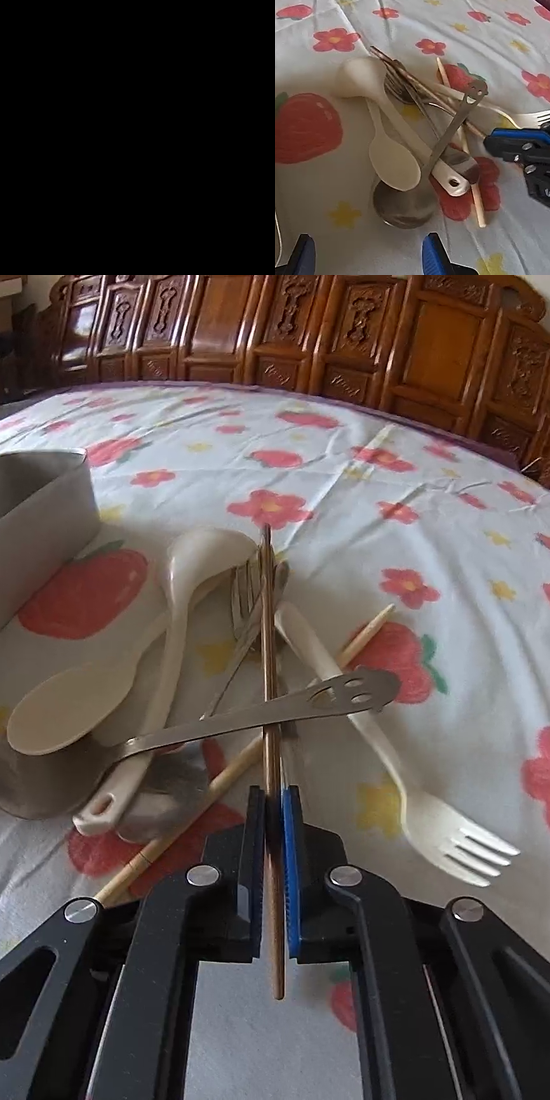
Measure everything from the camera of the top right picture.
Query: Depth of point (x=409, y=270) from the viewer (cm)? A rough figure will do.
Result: 18
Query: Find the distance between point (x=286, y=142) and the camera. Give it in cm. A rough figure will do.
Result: 23
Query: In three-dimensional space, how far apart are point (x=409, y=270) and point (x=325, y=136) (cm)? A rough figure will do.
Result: 12
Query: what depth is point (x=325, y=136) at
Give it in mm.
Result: 237
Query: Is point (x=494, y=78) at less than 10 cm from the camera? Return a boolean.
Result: False
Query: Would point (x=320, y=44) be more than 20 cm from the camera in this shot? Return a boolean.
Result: True
